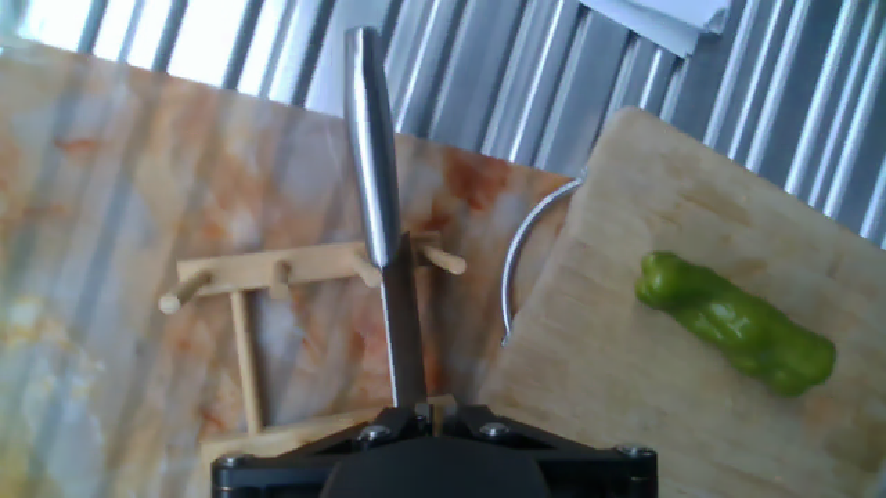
Check the length of the glossy green chili pepper. Measure in millimeters.

141 mm.

Let me know the depth of the knife. Measure in millimeters.

302 mm.

Estimate the true distance between the wooden cutting board at pixel 604,375 and the knife at pixel 367,108. Measure in millimeters.

248 mm.

the depth at the wooden cutting board at pixel 604,375 in millimeters?

428 mm.

How far should the jaws open to grab the glossy green chili pepper in millimeters?

40 mm.

